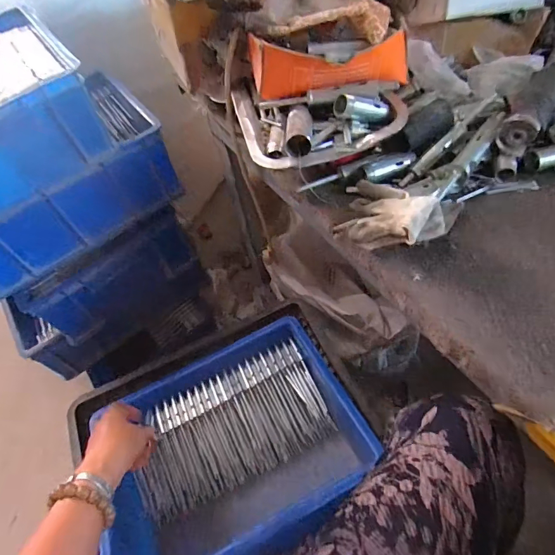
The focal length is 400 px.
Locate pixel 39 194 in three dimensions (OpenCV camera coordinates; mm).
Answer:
(-339, -119, 566)

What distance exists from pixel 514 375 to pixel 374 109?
30.6 cm

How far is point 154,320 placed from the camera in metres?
0.879

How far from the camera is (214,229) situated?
1.261 meters

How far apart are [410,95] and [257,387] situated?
46.0 cm

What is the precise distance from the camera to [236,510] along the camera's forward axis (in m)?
0.569

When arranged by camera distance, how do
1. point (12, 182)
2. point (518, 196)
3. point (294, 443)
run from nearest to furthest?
1. point (518, 196)
2. point (12, 182)
3. point (294, 443)

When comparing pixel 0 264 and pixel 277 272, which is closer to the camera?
pixel 0 264

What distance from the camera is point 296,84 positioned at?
460mm

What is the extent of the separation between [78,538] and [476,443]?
0.384 metres

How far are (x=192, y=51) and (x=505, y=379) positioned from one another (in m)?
0.562

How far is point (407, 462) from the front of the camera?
39.4cm

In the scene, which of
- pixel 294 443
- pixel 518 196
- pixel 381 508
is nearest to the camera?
pixel 381 508

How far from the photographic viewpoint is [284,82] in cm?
46.0

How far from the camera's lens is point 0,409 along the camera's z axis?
1009 millimetres

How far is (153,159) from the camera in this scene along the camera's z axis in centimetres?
64.6

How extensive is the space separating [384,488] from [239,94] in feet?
1.647

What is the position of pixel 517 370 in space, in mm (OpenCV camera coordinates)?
(194, 75, 321)

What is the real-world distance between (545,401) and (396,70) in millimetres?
384

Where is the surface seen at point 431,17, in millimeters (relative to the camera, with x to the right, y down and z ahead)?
(187, -317, 484)

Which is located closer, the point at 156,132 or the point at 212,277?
the point at 156,132

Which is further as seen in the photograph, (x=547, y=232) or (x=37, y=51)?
(x=37, y=51)

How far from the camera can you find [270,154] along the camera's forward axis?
46.1 centimetres
